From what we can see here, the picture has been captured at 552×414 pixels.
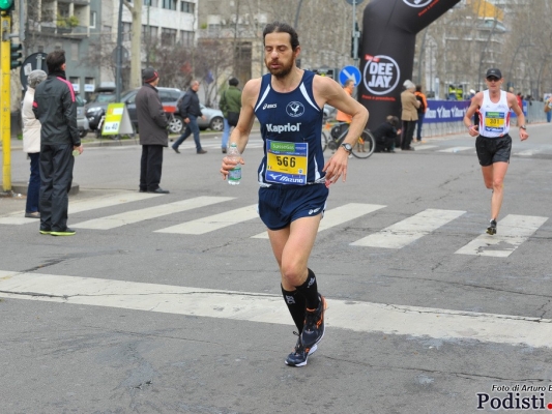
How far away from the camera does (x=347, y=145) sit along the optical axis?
5728 mm

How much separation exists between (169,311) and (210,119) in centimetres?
3292

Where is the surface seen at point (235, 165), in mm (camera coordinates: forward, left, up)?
(5681, 222, 231)

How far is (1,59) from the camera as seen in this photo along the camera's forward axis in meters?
13.5

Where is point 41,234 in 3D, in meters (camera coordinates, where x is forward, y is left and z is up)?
(10.76, 2.44, -0.29)

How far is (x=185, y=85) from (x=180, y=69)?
1920 mm

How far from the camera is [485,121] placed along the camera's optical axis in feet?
37.2

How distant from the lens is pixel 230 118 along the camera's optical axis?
2421 centimetres

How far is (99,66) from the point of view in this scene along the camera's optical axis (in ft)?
241

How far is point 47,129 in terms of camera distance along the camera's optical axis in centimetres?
1082

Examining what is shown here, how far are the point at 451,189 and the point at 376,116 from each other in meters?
10.9

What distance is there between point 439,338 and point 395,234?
15.8 feet

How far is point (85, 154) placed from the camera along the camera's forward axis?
81.7 feet

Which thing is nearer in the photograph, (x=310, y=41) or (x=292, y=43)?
(x=292, y=43)

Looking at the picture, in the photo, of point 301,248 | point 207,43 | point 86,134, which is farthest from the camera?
point 207,43

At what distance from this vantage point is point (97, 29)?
7939 cm

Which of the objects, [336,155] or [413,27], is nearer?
[336,155]

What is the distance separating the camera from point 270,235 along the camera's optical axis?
5719 millimetres

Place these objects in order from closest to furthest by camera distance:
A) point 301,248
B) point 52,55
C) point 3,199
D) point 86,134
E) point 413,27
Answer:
point 301,248 < point 52,55 < point 3,199 < point 413,27 < point 86,134

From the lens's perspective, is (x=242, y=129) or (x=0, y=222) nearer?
(x=242, y=129)

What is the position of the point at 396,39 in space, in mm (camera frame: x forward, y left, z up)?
(26062, -3035, 4226)

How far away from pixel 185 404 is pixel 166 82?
61.6 meters

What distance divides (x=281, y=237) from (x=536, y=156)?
821 inches
